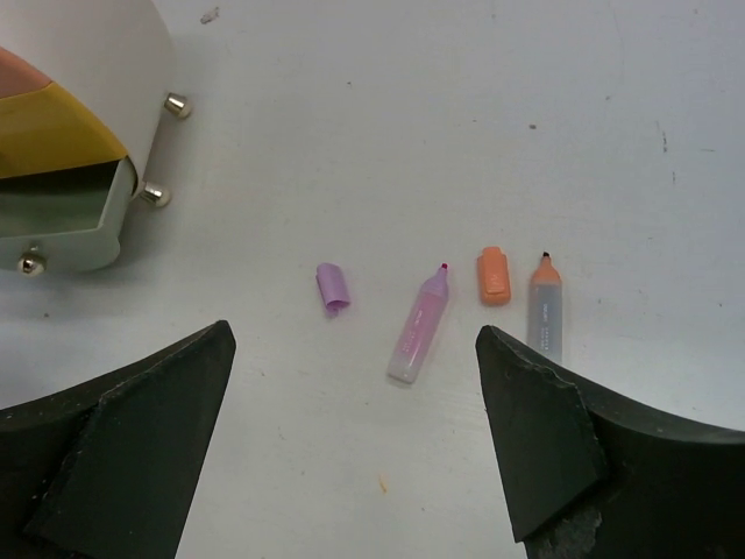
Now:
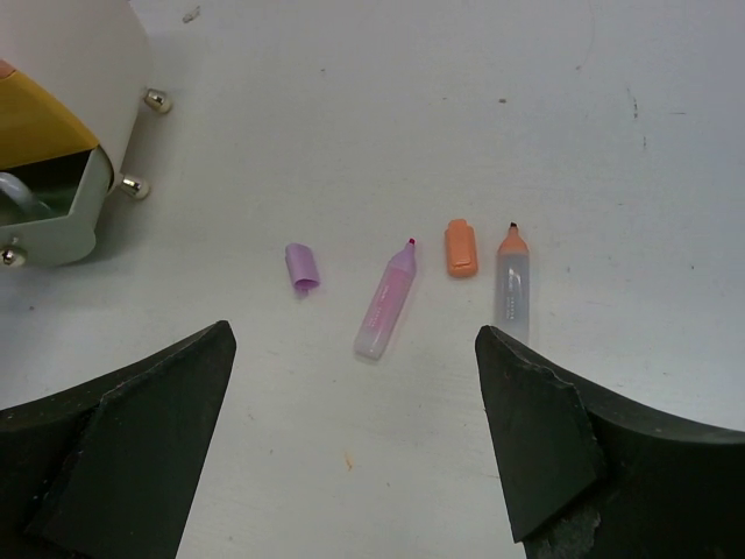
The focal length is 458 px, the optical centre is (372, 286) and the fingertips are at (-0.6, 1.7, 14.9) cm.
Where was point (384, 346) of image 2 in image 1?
[417, 370]
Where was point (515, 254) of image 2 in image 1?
[547, 284]
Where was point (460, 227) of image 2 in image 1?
[494, 255]
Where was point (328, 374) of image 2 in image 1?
[361, 396]
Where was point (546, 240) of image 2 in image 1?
[578, 271]
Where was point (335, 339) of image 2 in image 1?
[368, 361]
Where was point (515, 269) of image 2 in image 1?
[548, 300]
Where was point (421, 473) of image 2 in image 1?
[456, 499]
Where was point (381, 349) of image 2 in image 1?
[414, 374]
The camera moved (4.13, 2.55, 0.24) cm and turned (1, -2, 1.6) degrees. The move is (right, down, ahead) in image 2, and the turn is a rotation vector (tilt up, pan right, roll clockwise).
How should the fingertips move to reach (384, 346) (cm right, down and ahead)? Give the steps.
In image 1: (417, 370)
Lens distortion: small
Corrected for the turn = (417, 370) rotated by (-1, 2, -1.6) degrees = (436, 377)
Shift in x = 436 - 384 = 52 px
Pixels from centre = 436 - 372 = 64 px
Depth = (focal length * move right - pixels from centre * move ahead) / shift = (458 * 4.13 - 64 * 0.24) / 52 = (1891.54 - 15.36) / 52 = 1876.18 / 52 = 36.1 cm
Right of the camera = (x - centre x) * depth / focal length = (384 - 372) * 36.1 / 458 = 0.9 cm
Down from the camera = (y - centre y) * depth / focal length = (346 - 286) * 36.1 / 458 = 4.7 cm
Offset = (right, down, depth) - fingertips = (0.9, 4.7, 36.1) - (-0.6, 1.7, 14.9) = (1.5, 3.0, 21.2) cm
Between the fingers? no
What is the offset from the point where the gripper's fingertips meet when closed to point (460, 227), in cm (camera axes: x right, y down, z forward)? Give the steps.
In image 1: (494, 255)
Lens distortion: small
Corrected for the turn = (494, 255) rotated by (-1, 2, -1.6) degrees = (510, 259)
Shift in x = 510 - 460 = 50 px
Pixels from centre = 510 - 372 = 138 px
Depth = (focal length * move right - pixels from centre * move ahead) / shift = (458 * 4.13 - 138 * 0.24) / 50 = (1891.54 - 33.12) / 50 = 1858.42 / 50 = 37.2 cm
Right of the camera = (x - centre x) * depth / focal length = (460 - 372) * 37.2 / 458 = 7.1 cm
Down from the camera = (y - centre y) * depth / focal length = (227 - 286) * 37.2 / 458 = -4.8 cm
Offset = (right, down, depth) - fingertips = (7.1, -4.8, 37.2) - (-0.6, 1.7, 14.9) = (7.7, -6.5, 22.3) cm
Between the fingers? no
